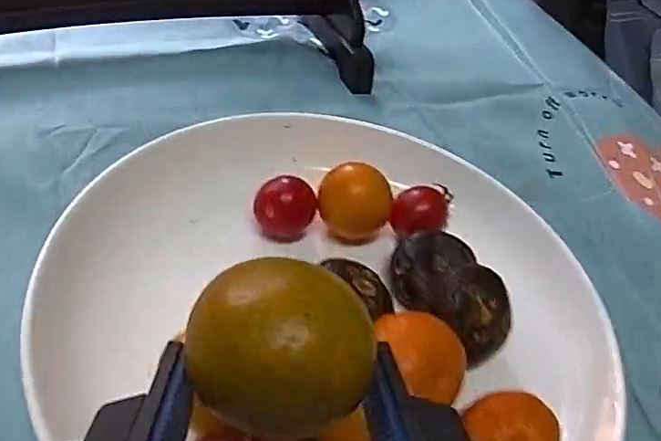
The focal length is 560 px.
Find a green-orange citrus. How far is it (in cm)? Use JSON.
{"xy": [281, 346], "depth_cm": 9.6}
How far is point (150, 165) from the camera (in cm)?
26.4
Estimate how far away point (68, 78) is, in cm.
35.1
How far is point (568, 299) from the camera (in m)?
0.25
